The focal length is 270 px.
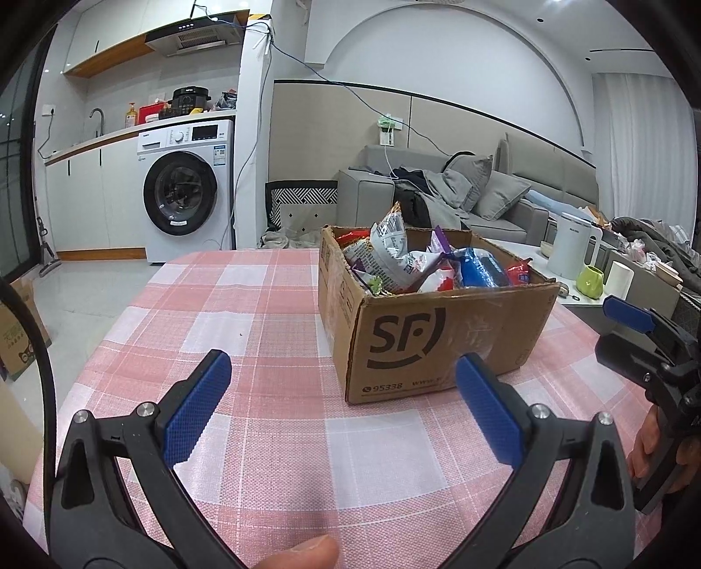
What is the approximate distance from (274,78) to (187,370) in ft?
9.544

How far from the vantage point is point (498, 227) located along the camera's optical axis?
77.28 inches

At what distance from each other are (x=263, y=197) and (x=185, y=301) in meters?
2.154

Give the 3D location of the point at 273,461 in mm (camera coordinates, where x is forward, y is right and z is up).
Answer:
(197, -64, -170)

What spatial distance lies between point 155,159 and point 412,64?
271.9 centimetres

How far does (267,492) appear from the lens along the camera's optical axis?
167mm

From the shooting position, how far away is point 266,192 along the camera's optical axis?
8.495 ft

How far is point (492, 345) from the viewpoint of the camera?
0.810 feet

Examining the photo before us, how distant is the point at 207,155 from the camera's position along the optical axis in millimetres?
1607

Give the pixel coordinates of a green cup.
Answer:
(589, 280)

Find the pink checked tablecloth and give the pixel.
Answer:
(246, 315)

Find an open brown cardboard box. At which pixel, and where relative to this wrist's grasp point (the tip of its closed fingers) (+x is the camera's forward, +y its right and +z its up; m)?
(438,332), offset (0.092, 0.084, -0.015)

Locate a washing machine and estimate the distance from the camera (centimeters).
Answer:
(184, 192), 180.9 centimeters

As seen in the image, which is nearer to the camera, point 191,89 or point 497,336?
point 497,336

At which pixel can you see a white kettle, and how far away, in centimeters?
(572,251), 91.3 centimeters

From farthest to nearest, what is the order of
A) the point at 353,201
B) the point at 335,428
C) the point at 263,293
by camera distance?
the point at 353,201, the point at 263,293, the point at 335,428

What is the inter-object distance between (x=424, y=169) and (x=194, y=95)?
2.391 meters

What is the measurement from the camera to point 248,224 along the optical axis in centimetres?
190.4

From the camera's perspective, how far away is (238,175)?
5.647ft

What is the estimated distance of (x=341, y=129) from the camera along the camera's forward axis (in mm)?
2483

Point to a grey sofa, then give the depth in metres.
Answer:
(498, 229), 1.920 metres

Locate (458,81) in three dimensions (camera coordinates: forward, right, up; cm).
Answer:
(229.4, 133.4, 224.3)

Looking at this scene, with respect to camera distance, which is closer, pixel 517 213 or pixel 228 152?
pixel 228 152
